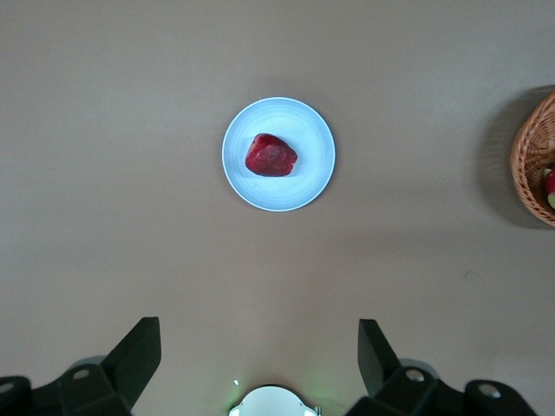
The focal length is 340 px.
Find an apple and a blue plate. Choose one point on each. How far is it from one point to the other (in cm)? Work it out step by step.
Apple: pixel (270, 155), depth: about 54.8 cm
Blue plate: pixel (308, 182), depth: about 61.1 cm
Gap in the image plane: about 7.6 cm
Depth gap = 61.1 - 54.8 = 6.3 cm
Straight-line distance = sqrt(gap in the image plane^2 + depth gap^2) = sqrt(7.6^2 + 6.3^2) = 9.9 cm
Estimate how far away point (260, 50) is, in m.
0.58
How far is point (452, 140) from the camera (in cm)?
59.1
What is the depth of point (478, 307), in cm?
64.9
